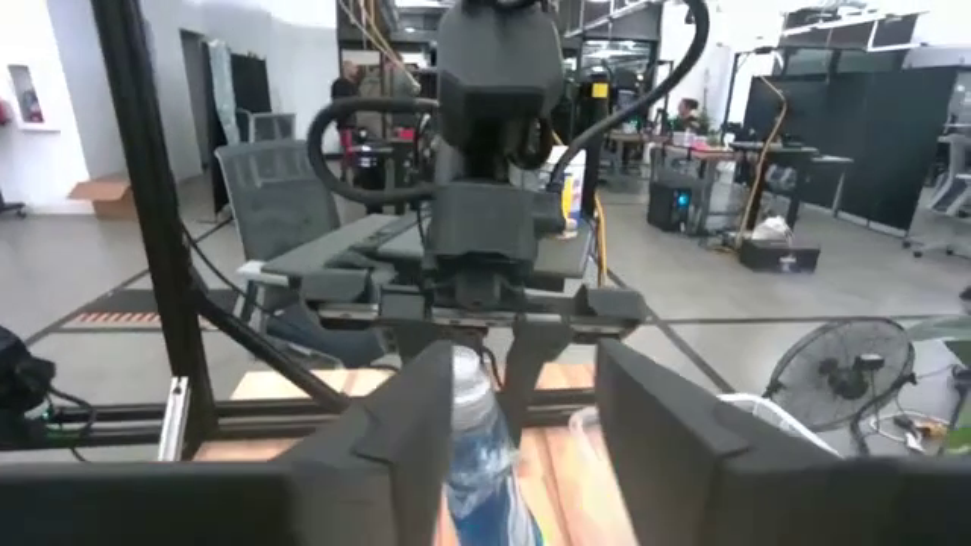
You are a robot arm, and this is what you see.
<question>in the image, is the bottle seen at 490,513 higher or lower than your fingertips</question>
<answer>lower</answer>
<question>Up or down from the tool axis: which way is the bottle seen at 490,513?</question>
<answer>down</answer>
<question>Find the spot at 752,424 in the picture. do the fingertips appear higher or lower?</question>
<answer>higher</answer>
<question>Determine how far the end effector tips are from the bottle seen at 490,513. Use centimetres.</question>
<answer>16.0</answer>
